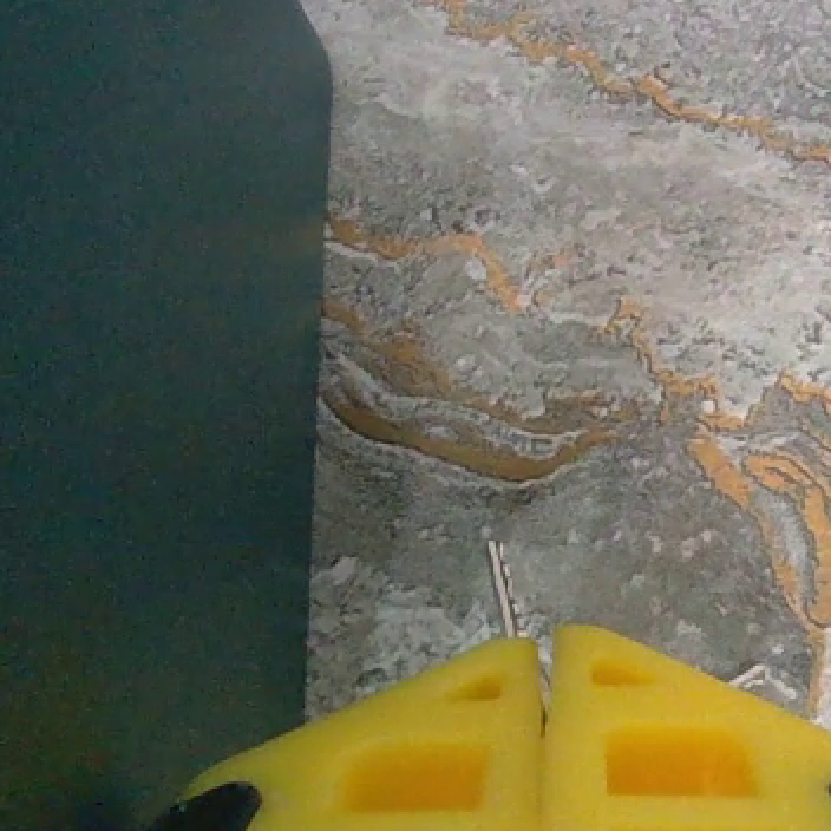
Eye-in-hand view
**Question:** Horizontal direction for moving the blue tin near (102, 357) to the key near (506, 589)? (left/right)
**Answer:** Right

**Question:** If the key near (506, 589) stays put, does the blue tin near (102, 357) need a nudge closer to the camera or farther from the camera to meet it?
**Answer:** Farther

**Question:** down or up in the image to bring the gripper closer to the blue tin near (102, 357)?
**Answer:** Up

